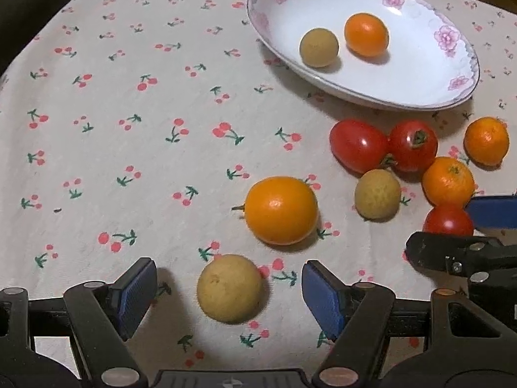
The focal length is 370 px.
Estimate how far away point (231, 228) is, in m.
0.19
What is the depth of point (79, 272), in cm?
16.7
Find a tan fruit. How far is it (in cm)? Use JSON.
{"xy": [230, 288], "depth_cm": 14.7}
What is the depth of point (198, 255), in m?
0.18
